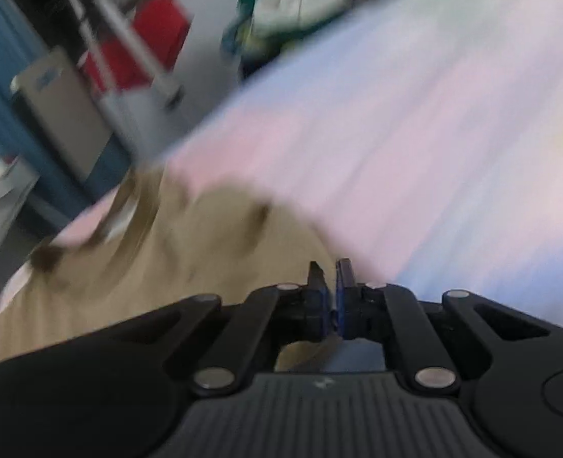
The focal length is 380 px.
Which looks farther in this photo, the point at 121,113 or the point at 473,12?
the point at 121,113

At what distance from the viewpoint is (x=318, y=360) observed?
155 millimetres

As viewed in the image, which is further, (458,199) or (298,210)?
(298,210)

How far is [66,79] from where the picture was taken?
925mm

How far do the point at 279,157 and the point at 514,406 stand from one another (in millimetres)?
288

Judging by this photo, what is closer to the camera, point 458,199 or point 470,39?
point 458,199

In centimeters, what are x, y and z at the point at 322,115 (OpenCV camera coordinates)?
(3.5, -9.9, 32.1)

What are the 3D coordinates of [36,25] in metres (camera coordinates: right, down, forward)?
(-1.199, -0.890, 1.316)

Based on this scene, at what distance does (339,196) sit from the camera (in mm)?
250

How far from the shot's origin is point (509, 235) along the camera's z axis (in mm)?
167

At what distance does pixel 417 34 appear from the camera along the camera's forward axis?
32.4 centimetres

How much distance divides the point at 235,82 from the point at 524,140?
1408 mm

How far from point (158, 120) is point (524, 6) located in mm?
1440

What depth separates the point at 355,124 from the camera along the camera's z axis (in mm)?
289

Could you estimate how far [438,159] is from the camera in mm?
222

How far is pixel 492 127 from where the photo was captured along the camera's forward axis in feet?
0.689

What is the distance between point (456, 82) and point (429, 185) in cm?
10.5

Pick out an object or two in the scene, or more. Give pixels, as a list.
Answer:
- shirt [157,250]
